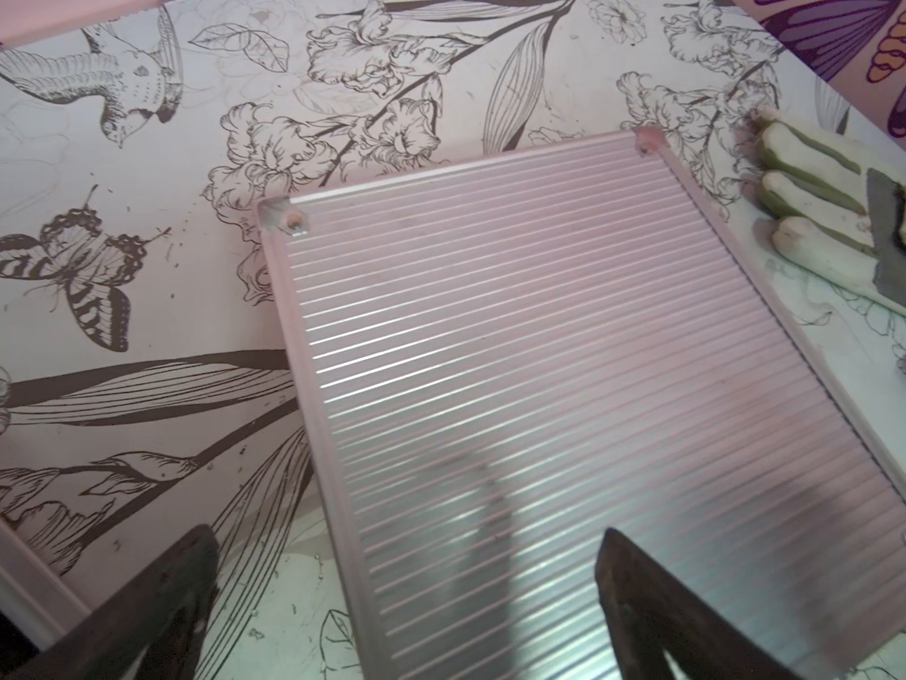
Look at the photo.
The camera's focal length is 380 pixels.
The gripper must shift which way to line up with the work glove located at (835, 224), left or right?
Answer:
right
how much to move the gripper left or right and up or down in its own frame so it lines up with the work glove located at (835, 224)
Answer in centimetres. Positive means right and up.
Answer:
(31.2, 2.9)
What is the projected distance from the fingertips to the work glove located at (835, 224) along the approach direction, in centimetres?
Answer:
21.9
